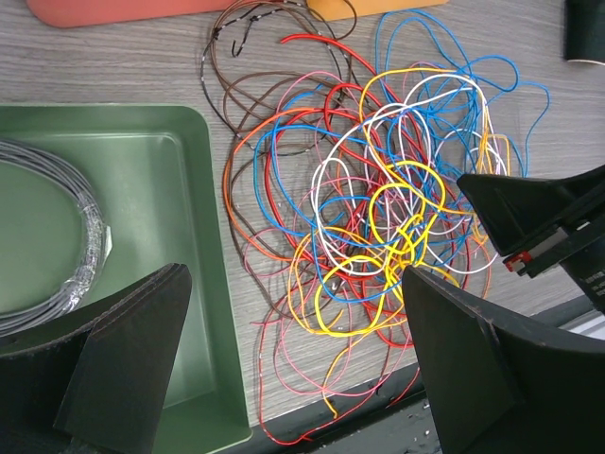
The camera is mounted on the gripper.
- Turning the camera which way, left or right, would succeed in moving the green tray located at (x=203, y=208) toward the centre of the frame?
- left
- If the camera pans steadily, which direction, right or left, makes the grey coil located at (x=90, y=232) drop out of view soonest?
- right
